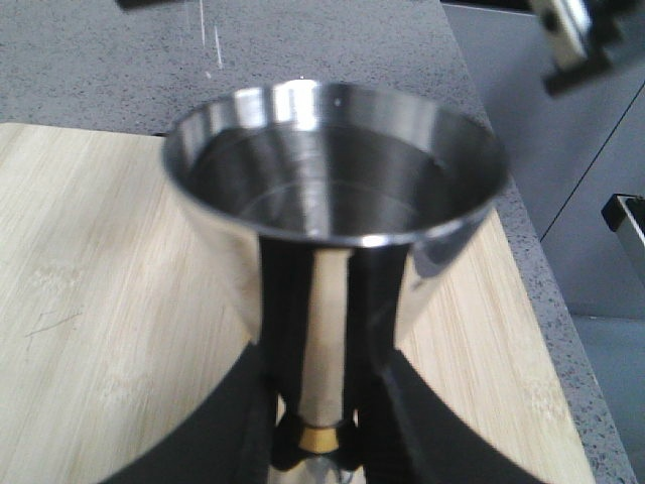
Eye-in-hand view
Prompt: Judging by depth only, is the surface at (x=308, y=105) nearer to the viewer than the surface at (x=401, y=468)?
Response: nope

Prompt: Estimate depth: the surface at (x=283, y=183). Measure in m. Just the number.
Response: 0.101

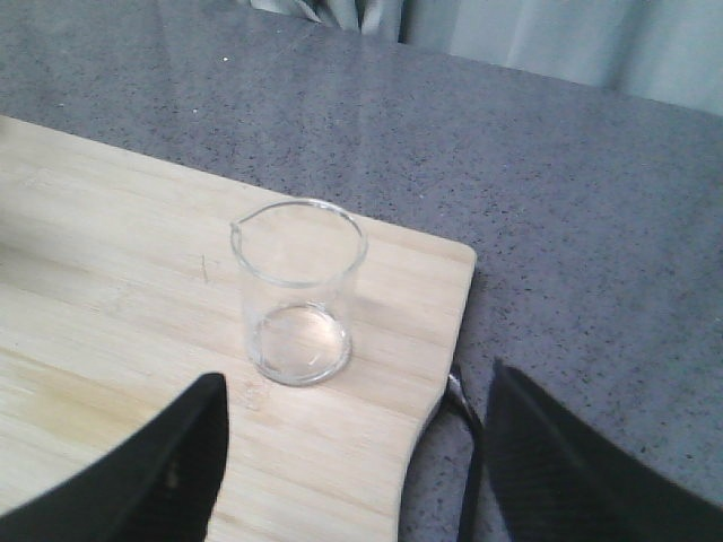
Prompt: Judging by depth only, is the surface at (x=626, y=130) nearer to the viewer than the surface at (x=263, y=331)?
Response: nope

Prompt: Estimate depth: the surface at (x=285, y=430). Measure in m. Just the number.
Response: 0.207

